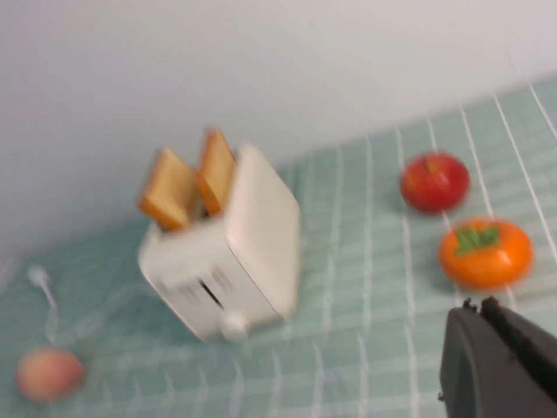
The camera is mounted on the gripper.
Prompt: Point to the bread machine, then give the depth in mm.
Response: (232, 255), 530 mm

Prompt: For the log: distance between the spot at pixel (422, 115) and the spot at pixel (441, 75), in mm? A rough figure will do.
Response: 68 mm.

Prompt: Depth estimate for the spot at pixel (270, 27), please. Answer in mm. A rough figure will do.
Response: 737 mm.

